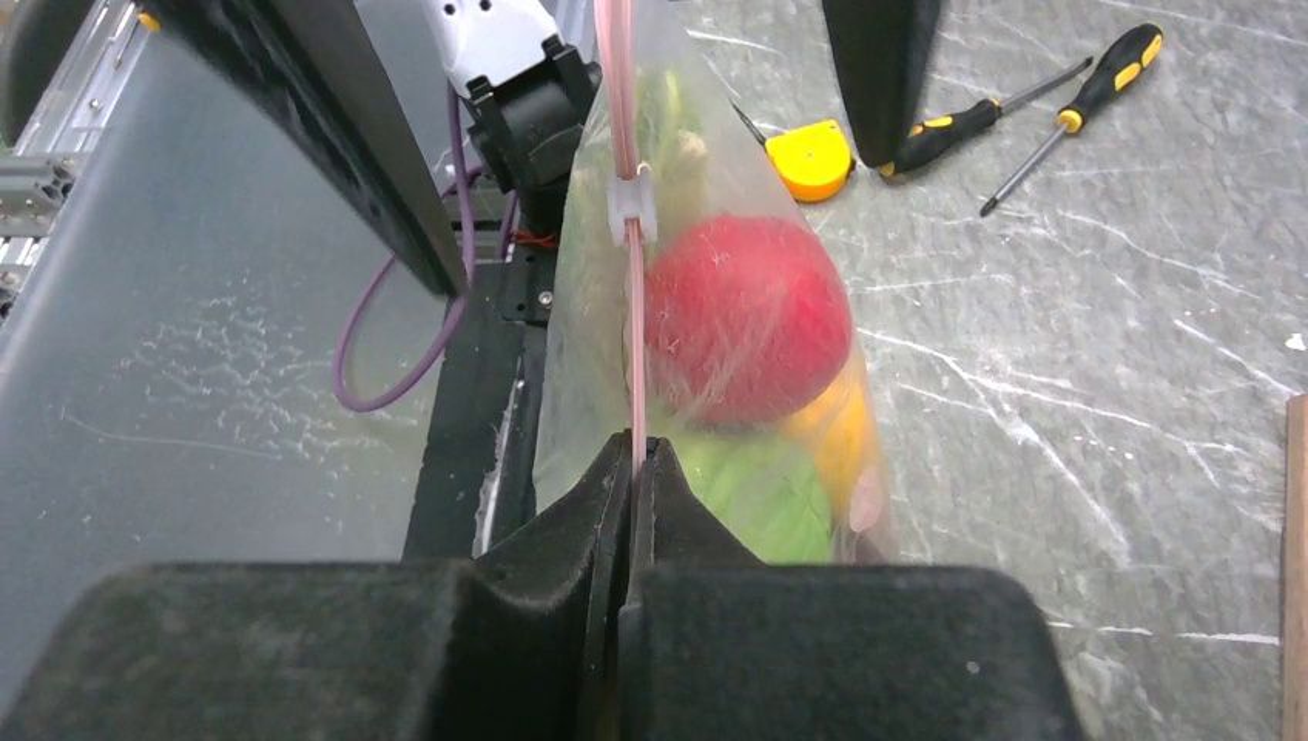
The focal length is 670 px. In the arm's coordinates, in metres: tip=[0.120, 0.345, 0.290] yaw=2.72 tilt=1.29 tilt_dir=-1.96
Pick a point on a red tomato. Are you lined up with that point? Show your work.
Red tomato: pixel (747, 301)
Where the gripper would land if lowered vertically: (707, 588)
Offset right in the picture ≈ 0.026 m
Offset up in the picture ≈ 0.061 m
Picture right, in the arm's axes = (cos(yaw), sin(yaw)) = (cos(2.72), sin(2.72)) = (-0.912, 0.409)
Picture up, in the arm's axes = (-sin(yaw), cos(yaw)) = (-0.409, -0.912)
Move = offset right × picture right + offset up × picture up = 0.026 × (-0.912, 0.409) + 0.061 × (-0.409, -0.912) = (-0.049, -0.045) m
New position = tip + move = (0.120, 0.345) + (-0.049, -0.045) = (0.071, 0.300) m
Distance to move = √((-0.049)² + (-0.045)²) = 0.067 m
Lined up (within 0.02 m)? 0.067 ≥ 0.02, so no
